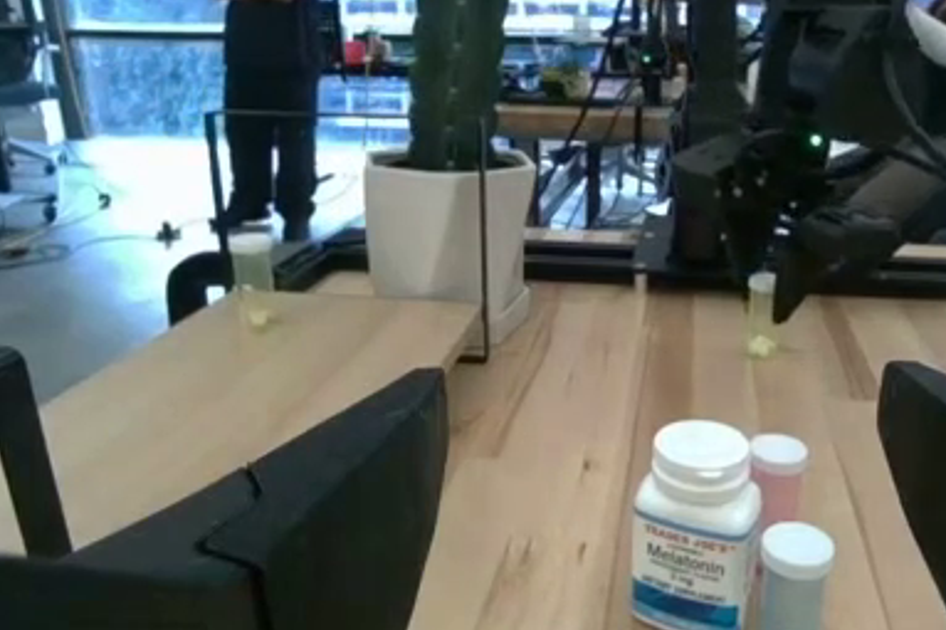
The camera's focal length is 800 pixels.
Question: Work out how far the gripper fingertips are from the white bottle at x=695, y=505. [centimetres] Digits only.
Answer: 22.2

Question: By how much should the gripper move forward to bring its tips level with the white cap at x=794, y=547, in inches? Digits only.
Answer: 5.8

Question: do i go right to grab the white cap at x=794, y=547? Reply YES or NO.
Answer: YES

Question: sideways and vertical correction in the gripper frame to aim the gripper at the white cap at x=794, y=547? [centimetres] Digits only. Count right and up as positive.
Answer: [6.5, -14.6]

